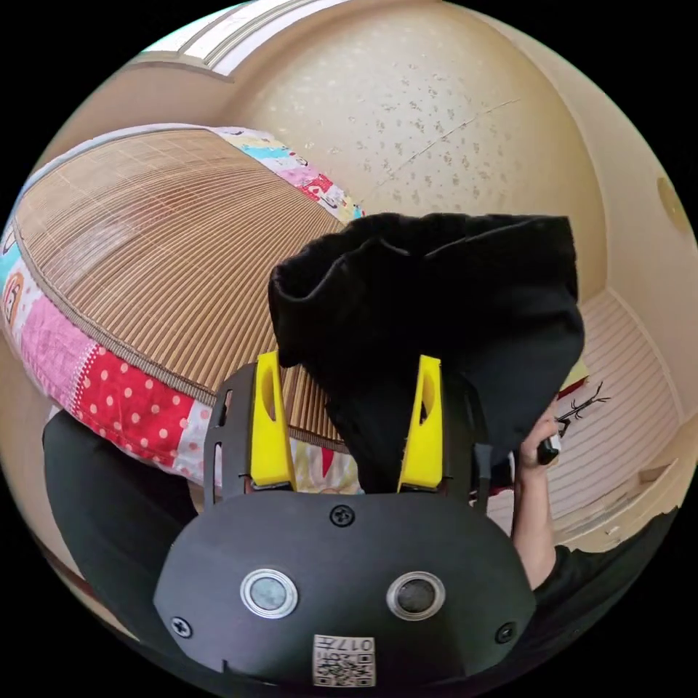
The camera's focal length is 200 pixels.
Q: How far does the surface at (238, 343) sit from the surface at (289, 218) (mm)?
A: 487 mm.
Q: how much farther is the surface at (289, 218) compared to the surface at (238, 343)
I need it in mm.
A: 278 mm.
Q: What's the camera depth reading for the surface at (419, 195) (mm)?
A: 1227 mm.
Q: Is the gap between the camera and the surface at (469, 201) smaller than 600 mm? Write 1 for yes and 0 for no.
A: 0
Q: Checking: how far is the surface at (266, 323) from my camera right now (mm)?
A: 293 mm.
